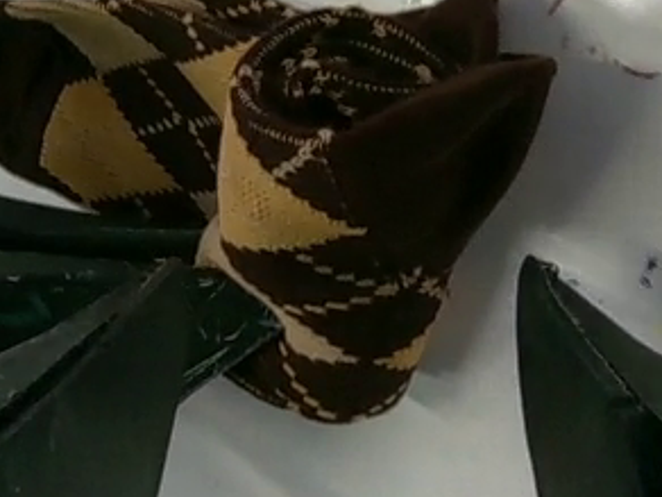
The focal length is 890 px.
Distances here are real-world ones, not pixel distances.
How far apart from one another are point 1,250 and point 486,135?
0.10 meters

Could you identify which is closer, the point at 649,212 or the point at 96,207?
the point at 649,212

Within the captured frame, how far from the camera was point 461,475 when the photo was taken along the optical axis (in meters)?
0.21

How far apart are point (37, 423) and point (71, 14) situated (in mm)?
137

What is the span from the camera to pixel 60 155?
224mm

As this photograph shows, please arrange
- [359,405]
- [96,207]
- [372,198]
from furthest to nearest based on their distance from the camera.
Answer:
[96,207] > [359,405] > [372,198]

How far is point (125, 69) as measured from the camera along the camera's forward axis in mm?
209

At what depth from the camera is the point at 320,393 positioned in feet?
0.60

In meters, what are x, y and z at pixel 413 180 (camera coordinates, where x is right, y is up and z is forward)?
(0.013, 0.011, 0.141)

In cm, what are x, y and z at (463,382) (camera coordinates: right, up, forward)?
(3.0, -2.9, 20.0)

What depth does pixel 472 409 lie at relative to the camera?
0.20m

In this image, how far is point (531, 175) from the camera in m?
0.17

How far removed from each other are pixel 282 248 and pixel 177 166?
0.07 m

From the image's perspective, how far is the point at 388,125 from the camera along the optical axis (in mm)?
134

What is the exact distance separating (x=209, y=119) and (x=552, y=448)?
122 mm

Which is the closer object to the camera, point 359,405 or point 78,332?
point 78,332

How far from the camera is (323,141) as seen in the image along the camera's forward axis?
0.13 metres

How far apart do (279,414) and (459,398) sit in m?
0.07

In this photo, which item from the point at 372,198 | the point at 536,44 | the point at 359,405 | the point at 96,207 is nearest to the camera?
the point at 372,198

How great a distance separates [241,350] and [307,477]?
0.07 metres

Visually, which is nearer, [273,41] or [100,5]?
[273,41]

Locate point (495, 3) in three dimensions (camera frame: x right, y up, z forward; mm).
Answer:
(30, 45, 160)

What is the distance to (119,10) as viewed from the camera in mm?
203
